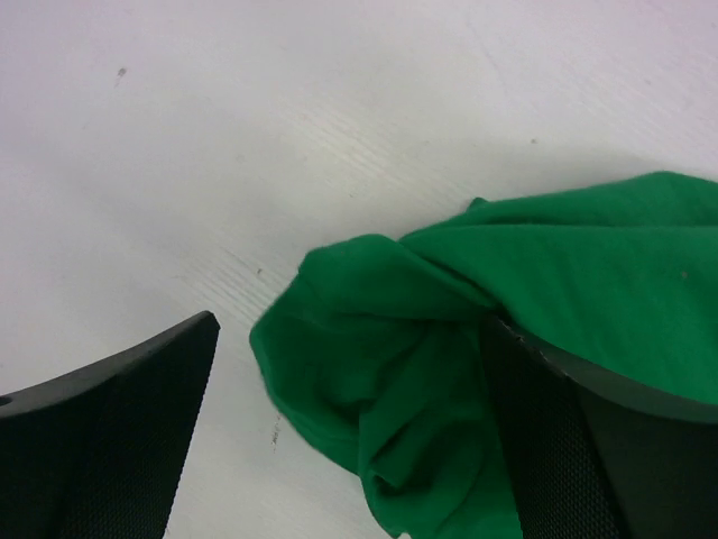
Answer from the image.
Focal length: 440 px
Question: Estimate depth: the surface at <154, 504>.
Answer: 10.6 centimetres

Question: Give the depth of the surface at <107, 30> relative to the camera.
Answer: 23.6 centimetres

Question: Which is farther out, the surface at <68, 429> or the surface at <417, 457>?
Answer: The surface at <417, 457>

